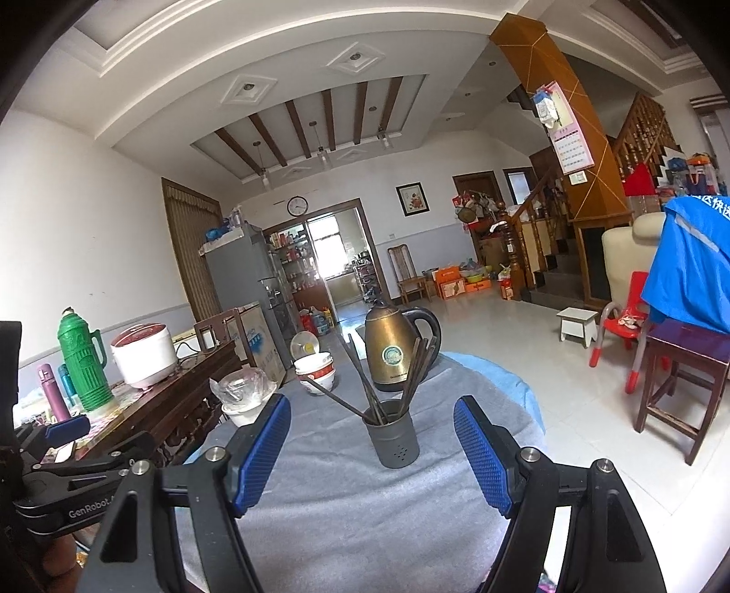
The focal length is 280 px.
> Pick the nearer of the spot at 487,156 and the spot at 276,488.
The spot at 276,488
> Pick the nearer of the spot at 529,323 and the spot at 452,551.
The spot at 452,551
> Pick the nearer of the spot at 459,361 and the spot at 248,173.
The spot at 459,361
